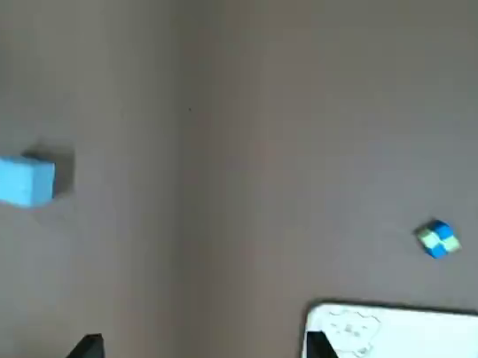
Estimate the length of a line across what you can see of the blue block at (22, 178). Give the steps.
True size ≈ 7.0 cm
Opposite edges: (20, 205), (24, 157)
Size in the image = √((24 - 20)² + (205 - 157)²) = 48 px
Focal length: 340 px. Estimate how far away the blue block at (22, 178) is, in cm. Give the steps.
Depth = focal length · true size / size in the image = 340 · 7.0 / 48 = 49.6 cm
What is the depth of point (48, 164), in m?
0.511
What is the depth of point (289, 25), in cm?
46.9
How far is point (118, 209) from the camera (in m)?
0.539
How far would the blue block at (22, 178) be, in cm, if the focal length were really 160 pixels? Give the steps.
Depth = focal length · true size / size in the image = 160 · 7.0 / 48 = 23.3 cm
